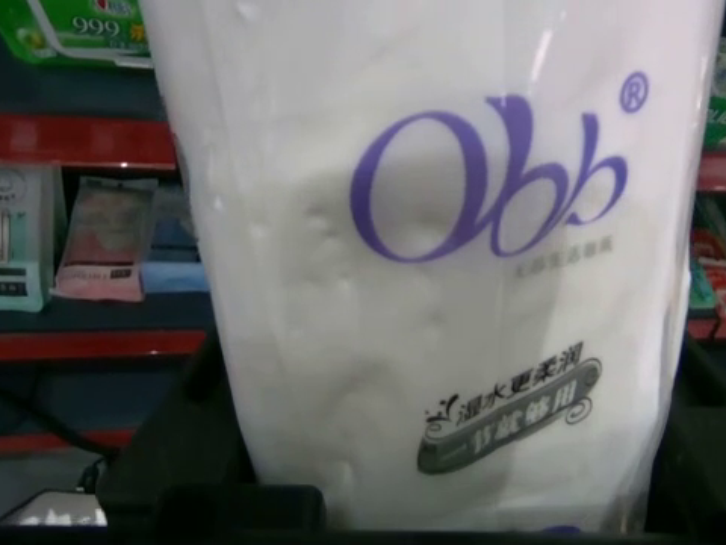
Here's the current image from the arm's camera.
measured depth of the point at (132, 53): 40.1 cm
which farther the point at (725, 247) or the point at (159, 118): The point at (725, 247)
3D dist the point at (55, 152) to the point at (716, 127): 58.9 cm
